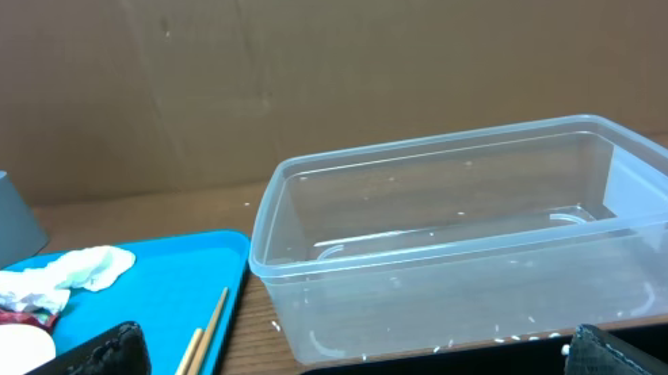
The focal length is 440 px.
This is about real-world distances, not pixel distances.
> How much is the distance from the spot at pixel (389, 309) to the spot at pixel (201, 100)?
about 17.0 inches
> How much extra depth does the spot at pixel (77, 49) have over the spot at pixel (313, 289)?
about 12.1 inches
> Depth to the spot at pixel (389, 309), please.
about 11.8 inches
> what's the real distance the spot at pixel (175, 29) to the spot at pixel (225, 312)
about 14.8 inches
